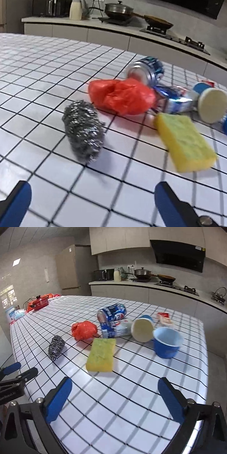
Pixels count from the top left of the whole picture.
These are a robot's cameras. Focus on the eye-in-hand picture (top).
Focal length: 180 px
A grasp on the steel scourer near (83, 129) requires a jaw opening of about 5 centimeters.
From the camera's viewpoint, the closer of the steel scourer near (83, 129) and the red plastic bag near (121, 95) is the steel scourer.
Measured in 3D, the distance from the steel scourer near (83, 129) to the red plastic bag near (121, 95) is 9 centimeters.
